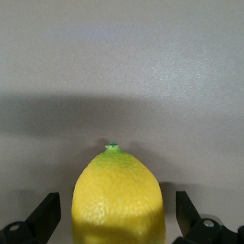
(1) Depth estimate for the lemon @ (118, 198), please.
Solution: 4.2 inches.
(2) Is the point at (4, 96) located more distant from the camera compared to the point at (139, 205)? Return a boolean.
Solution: True
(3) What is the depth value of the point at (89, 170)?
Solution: 4.9 inches.
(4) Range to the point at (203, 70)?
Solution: 5.7 inches.
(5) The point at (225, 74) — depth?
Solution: 5.7 inches.
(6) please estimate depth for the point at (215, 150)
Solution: 6.0 inches.
